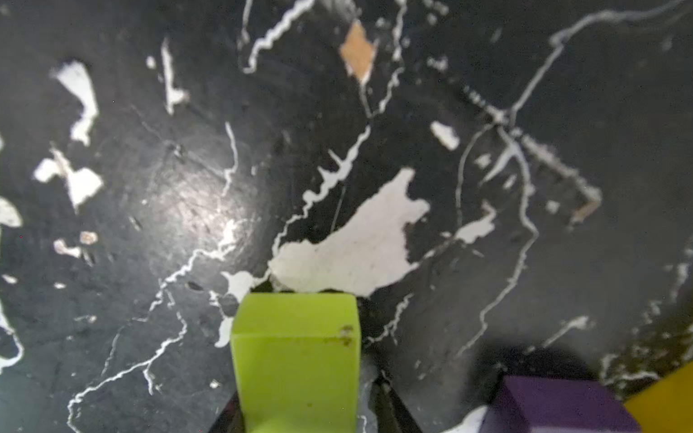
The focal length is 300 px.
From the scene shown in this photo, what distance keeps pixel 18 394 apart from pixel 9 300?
0.123 feet

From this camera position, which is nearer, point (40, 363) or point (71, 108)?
point (71, 108)

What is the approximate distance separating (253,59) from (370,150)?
0.028 meters

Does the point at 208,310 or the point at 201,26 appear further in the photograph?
the point at 208,310

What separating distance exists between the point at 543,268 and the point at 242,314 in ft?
0.237

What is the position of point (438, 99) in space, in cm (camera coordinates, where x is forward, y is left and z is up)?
(6.3, -1.8, 2.1)

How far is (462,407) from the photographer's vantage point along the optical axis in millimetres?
95

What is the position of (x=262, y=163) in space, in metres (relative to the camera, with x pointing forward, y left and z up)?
(0.065, 0.019, 0.011)

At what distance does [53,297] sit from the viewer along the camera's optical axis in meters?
0.074

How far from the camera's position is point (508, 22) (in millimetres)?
59

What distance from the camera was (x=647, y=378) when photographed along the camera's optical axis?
0.094m

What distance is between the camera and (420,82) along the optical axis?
6.2 centimetres

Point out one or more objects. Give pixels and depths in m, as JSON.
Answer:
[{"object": "lime green block", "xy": [296, 392], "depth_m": 0.068}, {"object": "bench", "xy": [176, 189], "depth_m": 0.066}]

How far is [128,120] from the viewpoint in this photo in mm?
60

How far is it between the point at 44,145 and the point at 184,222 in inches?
1.28

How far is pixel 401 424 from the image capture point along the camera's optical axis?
75 mm

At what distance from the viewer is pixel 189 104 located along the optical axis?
6.0 cm
